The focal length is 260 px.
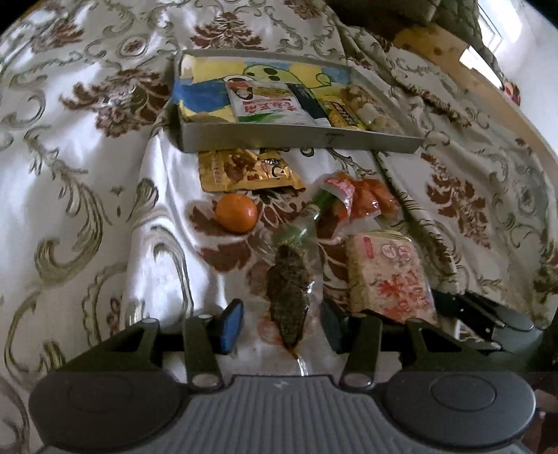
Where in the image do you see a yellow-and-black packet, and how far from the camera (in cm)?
[344, 113], 34.3 cm

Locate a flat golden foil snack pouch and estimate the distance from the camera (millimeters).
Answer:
(248, 170), 243 millimeters

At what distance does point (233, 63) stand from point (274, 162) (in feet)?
0.86

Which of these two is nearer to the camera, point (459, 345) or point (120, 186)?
point (459, 345)

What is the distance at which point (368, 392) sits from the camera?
5.4cm

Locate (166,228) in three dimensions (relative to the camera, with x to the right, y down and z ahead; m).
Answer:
(-0.071, -0.008, 0.146)

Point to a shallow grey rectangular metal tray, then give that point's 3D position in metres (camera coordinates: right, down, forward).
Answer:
(296, 141), at (0.016, -0.114, 0.277)

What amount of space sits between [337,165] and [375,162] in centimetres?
6.9

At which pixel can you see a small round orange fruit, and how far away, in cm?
(236, 212), 20.1 cm

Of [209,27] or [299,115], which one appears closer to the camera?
[299,115]

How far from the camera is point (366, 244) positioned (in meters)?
0.23

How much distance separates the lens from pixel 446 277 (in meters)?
0.23

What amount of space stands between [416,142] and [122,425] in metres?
0.43

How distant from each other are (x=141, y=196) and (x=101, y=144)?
10.7cm

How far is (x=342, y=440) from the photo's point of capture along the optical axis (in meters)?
0.04

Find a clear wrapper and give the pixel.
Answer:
(288, 293)

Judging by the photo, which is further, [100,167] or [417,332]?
[100,167]

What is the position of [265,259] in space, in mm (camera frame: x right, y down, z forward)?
(-13, 13, 194)

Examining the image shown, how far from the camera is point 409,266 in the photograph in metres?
0.21

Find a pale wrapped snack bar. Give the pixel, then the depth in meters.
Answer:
(370, 109), 0.349 meters

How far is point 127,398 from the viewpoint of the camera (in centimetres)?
4.6

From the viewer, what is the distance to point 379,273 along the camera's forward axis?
0.20m

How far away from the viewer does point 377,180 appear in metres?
0.31
